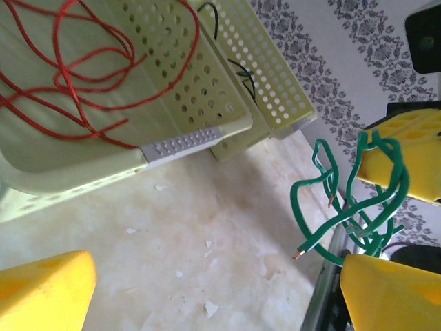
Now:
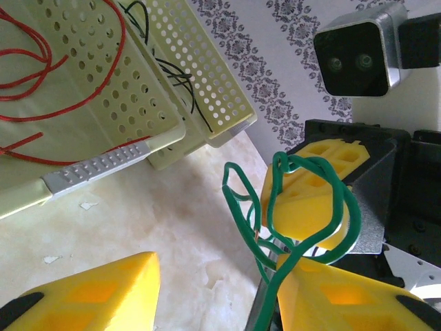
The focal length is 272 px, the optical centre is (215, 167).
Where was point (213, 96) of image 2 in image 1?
[272, 95]
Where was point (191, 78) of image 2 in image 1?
[252, 76]
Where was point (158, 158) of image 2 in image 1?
[221, 150]
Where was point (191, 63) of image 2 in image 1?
[252, 63]
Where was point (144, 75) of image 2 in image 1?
[214, 69]
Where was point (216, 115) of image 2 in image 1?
[274, 113]
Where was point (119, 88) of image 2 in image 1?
[190, 82]
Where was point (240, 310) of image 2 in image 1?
[296, 306]
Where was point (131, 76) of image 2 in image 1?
[202, 71]
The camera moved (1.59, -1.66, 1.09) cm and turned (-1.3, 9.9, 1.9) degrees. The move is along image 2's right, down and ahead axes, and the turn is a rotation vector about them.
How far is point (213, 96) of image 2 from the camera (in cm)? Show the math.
Match in image 1: (272, 95)
Lens distortion: small
Corrected for the turn = (272, 95) rotated by (1.3, -9.9, -1.9) degrees = (222, 89)
Disparity in x = 222 − 213 = 9 px, too small to triangulate
Depth ≈ 46.1 cm
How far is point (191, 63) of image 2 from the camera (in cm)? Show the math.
Match in image 1: (252, 63)
Lens distortion: small
Corrected for the turn = (252, 63) rotated by (1.3, -9.9, -1.9) degrees = (201, 56)
Disparity in x = 201 − 191 = 10 px
Pixels from centre = 201 − 215 = -14 px
Depth = (focal length × move right − pixels from centre × move ahead) / disparity = (272 × 1.59 − (-14) × 1.09) / 10 = (432.48 − (-15.26)) / 10 = 447.74 / 10 = 44.8 cm
